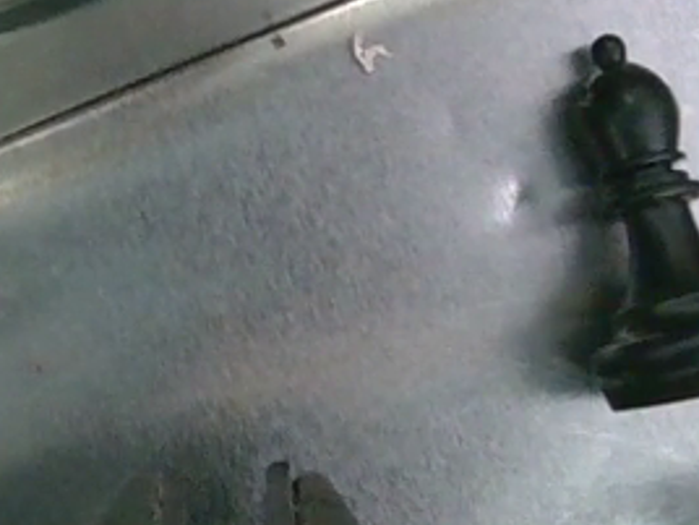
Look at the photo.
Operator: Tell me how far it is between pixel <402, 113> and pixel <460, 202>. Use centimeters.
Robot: 1.1 cm.
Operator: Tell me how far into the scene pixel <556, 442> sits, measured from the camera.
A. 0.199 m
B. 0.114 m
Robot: B.
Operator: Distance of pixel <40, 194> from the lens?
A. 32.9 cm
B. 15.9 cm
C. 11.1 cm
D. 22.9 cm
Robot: C.
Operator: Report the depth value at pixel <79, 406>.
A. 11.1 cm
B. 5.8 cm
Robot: A.
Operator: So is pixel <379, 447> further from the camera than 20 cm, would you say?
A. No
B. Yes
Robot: A.
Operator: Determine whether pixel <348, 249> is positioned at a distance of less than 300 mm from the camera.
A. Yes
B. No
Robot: A.
